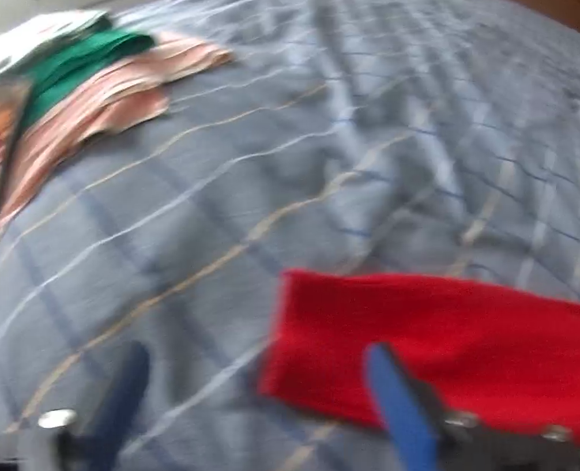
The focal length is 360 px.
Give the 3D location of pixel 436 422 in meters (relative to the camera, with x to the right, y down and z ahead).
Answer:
(0.036, 0.044, 0.072)

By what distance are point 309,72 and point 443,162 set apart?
16.1 cm

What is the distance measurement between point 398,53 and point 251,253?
0.389 metres

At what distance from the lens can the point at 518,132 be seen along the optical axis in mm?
341

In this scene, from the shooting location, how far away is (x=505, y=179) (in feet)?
0.899

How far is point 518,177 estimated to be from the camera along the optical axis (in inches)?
10.92

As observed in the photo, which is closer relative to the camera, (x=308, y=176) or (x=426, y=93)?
(x=308, y=176)

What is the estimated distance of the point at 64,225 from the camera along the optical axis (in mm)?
178

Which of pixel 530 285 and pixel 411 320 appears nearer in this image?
pixel 411 320

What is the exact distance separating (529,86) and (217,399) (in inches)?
27.56

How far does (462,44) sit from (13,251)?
0.766m

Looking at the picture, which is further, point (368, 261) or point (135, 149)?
point (135, 149)

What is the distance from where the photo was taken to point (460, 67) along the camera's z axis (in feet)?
1.466

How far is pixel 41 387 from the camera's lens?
0.122 metres

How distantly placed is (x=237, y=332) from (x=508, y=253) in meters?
0.191

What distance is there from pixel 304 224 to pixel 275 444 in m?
0.118

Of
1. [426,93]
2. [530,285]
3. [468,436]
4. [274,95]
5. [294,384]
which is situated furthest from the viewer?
[426,93]

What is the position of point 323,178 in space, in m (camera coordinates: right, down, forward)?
(0.022, -0.037, 0.229)

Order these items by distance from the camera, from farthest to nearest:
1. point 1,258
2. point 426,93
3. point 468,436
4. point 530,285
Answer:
1. point 426,93
2. point 530,285
3. point 1,258
4. point 468,436

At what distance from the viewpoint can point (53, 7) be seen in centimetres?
101.3

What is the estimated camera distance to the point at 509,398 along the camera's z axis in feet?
0.464

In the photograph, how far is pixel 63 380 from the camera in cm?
12.7

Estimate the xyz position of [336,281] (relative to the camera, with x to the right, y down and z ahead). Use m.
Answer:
(0.023, 0.022, 0.169)
